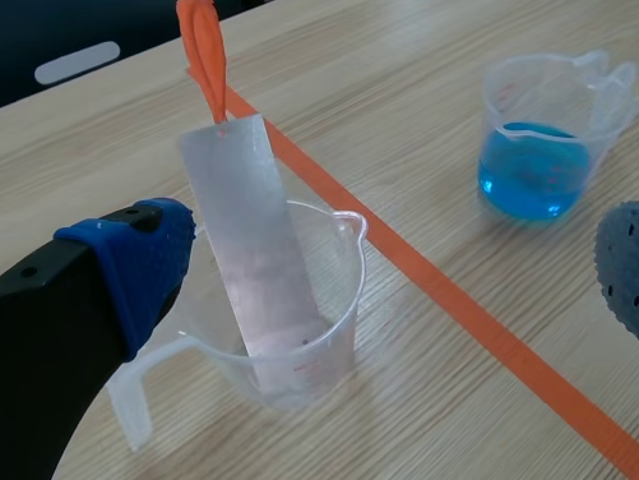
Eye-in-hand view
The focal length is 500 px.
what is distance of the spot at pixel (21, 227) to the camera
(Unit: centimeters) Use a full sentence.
From the lens, the spot at pixel (21, 227) is about 38.9 centimeters away.

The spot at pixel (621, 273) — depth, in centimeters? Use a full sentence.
The z-distance from the camera to the spot at pixel (621, 273) is 9.8 centimeters.

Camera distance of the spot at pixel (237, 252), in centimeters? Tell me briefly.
The spot at pixel (237, 252) sits 26.3 centimeters from the camera.

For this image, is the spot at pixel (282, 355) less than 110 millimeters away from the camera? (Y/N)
N

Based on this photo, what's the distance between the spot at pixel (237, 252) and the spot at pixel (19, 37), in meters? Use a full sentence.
The real-world distance between the spot at pixel (237, 252) and the spot at pixel (19, 37) is approximately 0.530 meters.

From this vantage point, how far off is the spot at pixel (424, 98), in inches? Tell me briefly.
The spot at pixel (424, 98) sits 18.0 inches from the camera.

